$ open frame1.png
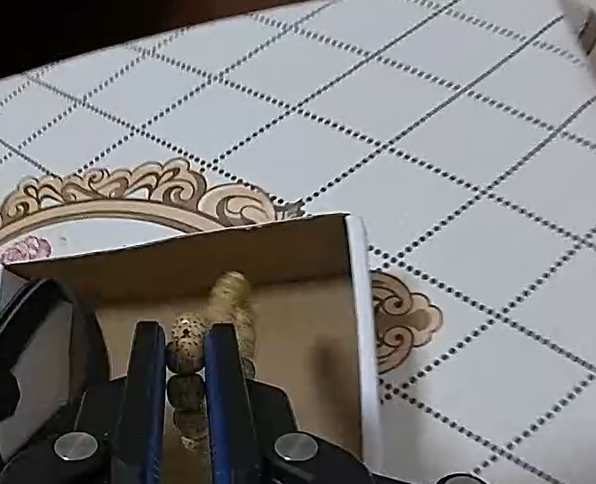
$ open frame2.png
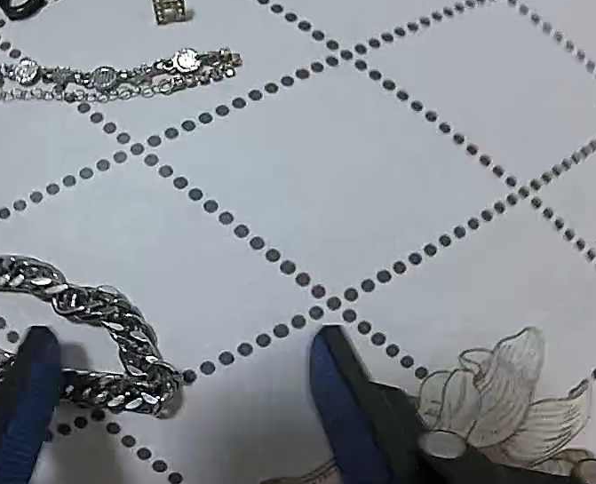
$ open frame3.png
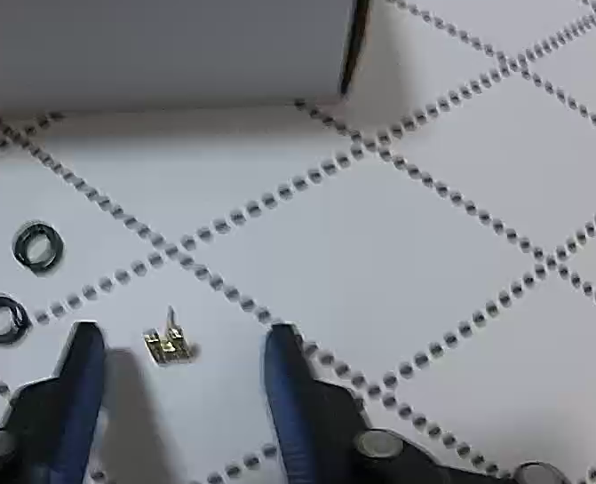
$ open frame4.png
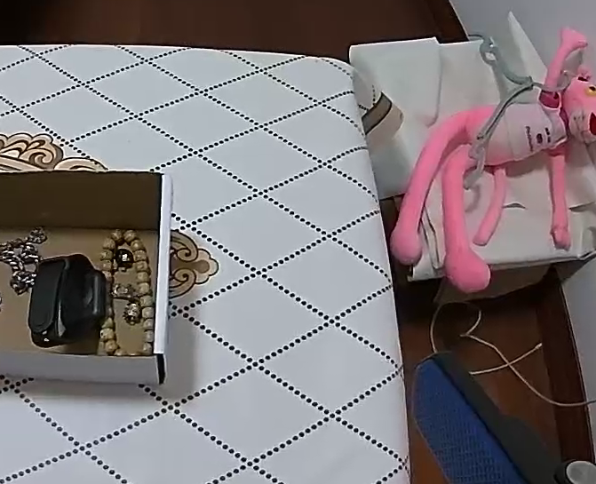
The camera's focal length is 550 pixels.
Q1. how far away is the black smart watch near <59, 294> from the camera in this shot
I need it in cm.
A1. 30.6 cm.

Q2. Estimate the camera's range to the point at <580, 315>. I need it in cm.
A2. 84.1 cm.

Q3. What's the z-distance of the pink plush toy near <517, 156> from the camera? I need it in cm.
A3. 80.8 cm.

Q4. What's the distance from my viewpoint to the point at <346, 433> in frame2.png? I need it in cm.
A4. 9.5 cm.

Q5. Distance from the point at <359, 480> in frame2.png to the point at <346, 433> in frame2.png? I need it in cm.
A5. 1.1 cm.

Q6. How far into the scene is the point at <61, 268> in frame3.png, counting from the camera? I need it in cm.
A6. 13.8 cm.

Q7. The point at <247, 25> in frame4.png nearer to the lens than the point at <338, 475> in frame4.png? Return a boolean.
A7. False

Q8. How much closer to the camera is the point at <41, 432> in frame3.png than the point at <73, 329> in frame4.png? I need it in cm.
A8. 24.7 cm.

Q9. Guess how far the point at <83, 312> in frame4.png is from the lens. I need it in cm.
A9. 33.8 cm.

